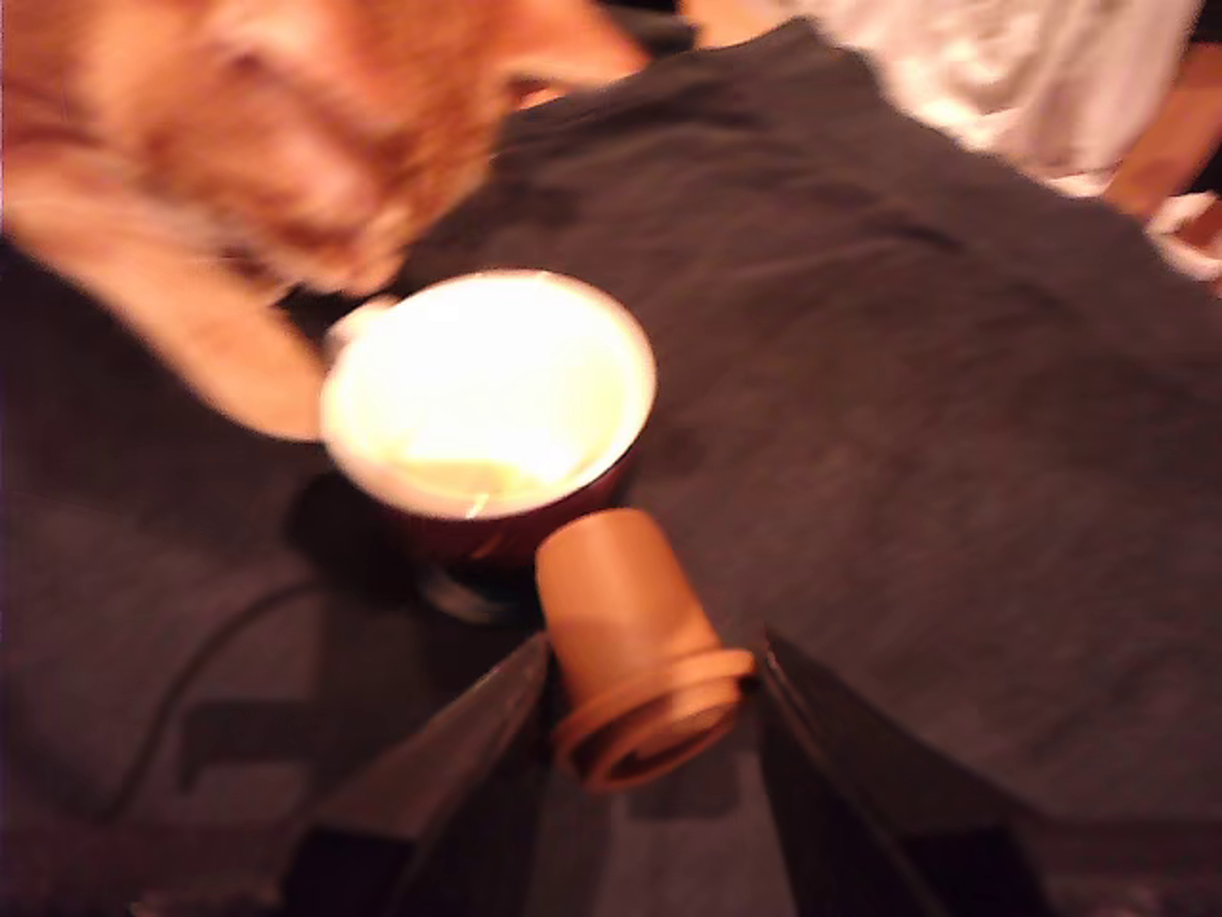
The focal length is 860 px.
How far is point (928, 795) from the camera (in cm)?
7.9
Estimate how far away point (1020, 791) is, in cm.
24.0
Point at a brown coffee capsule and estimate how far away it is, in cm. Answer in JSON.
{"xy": [652, 677], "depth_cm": 10.9}
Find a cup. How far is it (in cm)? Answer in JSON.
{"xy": [489, 396], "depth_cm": 27.0}
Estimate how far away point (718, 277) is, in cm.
35.4
